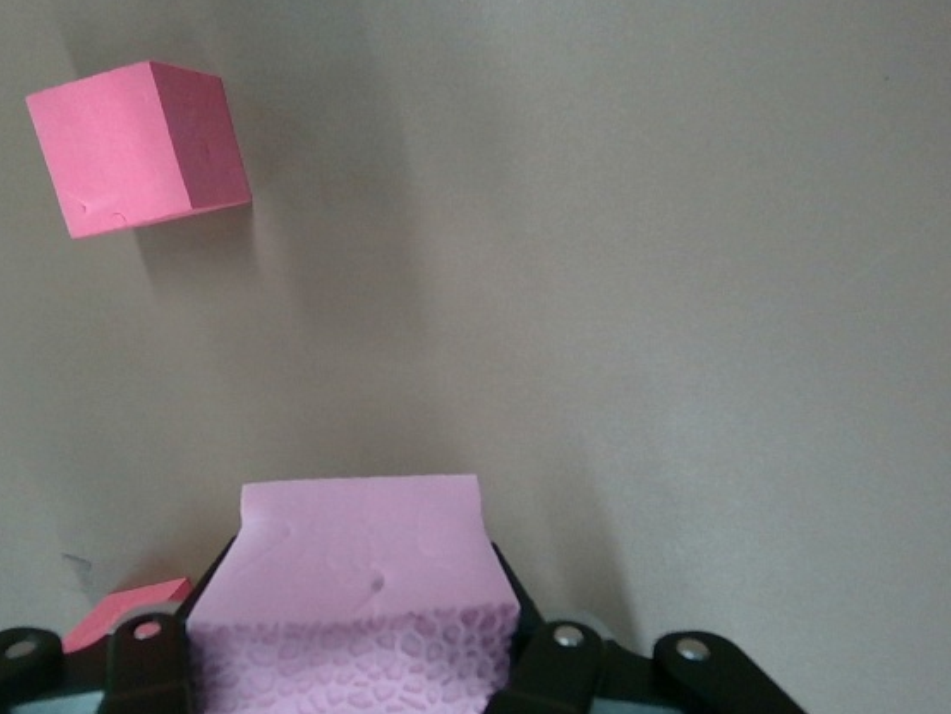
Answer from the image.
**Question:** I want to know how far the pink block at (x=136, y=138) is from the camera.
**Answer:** 26.3 cm

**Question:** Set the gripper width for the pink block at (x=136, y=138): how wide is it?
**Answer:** 8.0 cm

